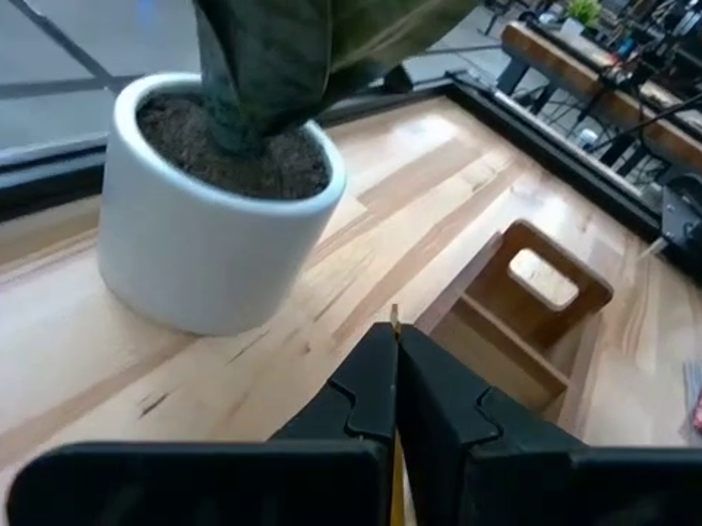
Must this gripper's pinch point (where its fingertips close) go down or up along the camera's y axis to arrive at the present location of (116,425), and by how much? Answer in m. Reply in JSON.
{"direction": "down", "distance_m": 0.039}

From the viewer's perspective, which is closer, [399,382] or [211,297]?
[399,382]

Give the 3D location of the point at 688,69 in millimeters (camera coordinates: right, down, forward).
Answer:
(1540, -885, 2122)

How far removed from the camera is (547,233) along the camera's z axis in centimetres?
44.8

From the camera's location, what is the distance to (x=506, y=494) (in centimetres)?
4.8

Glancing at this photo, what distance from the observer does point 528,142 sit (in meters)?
0.58

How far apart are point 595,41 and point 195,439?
1.94 meters

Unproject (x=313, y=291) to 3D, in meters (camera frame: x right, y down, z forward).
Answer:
(-0.020, 0.016, 0.260)

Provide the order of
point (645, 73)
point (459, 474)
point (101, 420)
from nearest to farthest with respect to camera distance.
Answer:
point (459, 474)
point (101, 420)
point (645, 73)

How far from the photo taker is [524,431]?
0.06m

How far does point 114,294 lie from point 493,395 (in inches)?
7.20

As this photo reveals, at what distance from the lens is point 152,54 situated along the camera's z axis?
2.15 metres

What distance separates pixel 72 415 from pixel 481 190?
380 mm

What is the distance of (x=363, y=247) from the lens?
307 millimetres

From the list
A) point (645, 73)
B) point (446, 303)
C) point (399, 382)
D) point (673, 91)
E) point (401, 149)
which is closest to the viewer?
point (399, 382)

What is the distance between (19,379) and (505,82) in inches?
65.20

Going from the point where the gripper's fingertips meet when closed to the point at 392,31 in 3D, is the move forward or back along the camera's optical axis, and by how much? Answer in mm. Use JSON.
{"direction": "forward", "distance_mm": 33}

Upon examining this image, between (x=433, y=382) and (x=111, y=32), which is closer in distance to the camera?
(x=433, y=382)

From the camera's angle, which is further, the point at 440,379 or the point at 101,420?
the point at 101,420

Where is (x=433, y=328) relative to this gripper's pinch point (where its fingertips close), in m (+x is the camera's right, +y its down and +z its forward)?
(0.024, 0.008, 0.094)

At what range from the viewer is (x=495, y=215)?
1.393 feet

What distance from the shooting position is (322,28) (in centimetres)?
13.1

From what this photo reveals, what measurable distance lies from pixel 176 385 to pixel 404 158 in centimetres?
29.9

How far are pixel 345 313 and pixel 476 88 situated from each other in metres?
0.48

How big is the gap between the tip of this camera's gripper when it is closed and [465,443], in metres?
0.05

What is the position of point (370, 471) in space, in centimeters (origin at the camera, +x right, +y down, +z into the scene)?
(0.1, 1.5, 3.4)

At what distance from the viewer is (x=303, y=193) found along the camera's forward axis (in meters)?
0.19
